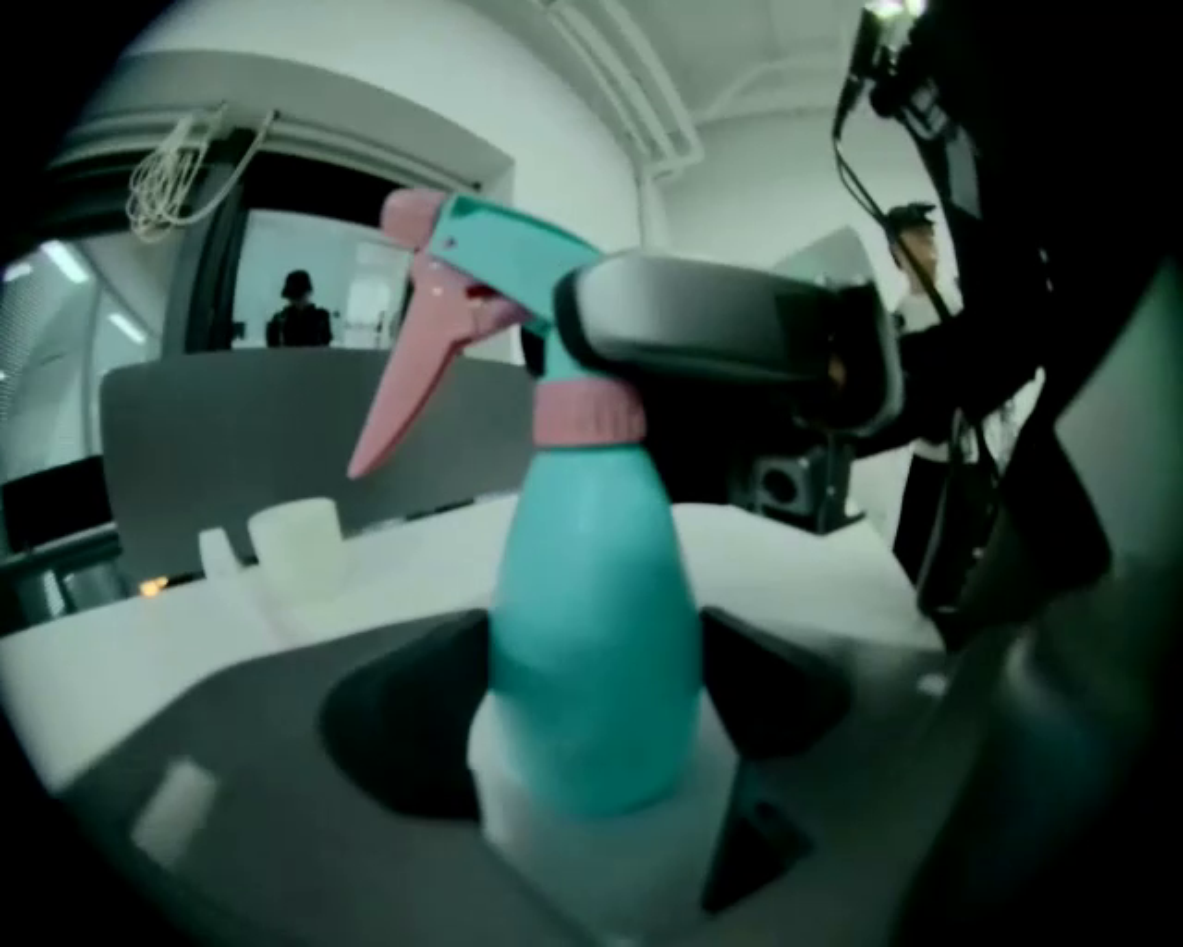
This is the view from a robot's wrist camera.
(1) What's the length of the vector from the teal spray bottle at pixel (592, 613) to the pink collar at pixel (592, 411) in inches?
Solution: 2.1
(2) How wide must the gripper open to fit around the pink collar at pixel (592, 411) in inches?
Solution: 0.8
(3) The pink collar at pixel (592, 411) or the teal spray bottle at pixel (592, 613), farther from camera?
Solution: pink collar
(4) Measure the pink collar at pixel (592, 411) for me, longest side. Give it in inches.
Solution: 1.4
